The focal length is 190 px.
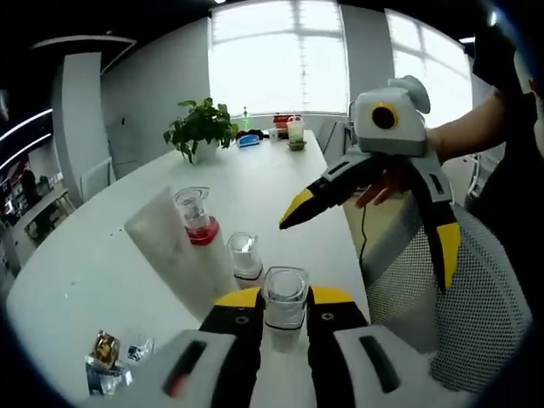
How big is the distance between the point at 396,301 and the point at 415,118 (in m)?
0.238

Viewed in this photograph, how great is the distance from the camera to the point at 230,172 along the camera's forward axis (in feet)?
2.349

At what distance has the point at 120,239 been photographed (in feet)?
1.178

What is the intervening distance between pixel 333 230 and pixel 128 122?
3.505 metres

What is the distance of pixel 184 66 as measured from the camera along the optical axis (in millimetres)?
1839

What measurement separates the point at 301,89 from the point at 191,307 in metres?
2.416

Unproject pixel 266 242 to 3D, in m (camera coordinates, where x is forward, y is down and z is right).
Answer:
(0.350, 0.074, -0.010)

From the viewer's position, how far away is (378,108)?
0.131m

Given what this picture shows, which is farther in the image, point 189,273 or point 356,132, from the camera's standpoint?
point 356,132

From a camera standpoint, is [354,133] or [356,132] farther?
[354,133]

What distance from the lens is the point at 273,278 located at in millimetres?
109

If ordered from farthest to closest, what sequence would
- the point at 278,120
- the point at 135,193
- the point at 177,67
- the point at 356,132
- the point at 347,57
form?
the point at 177,67 > the point at 347,57 > the point at 278,120 > the point at 135,193 > the point at 356,132

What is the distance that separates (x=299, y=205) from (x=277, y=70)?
2.371 m

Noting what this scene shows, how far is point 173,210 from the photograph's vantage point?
14.1 cm

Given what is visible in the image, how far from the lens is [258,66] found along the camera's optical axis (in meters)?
1.863

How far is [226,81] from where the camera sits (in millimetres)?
1996

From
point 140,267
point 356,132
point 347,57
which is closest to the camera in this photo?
point 356,132

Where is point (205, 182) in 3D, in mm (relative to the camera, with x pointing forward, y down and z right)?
(645, -80, -244)

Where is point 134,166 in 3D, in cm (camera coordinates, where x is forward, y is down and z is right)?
(263.6, -68.1, -252.8)

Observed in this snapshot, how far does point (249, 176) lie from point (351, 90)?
203.6 centimetres

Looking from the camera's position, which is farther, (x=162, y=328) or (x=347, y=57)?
(x=347, y=57)

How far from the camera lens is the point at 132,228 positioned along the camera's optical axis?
9.4 cm

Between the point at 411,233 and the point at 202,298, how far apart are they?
0.281 m
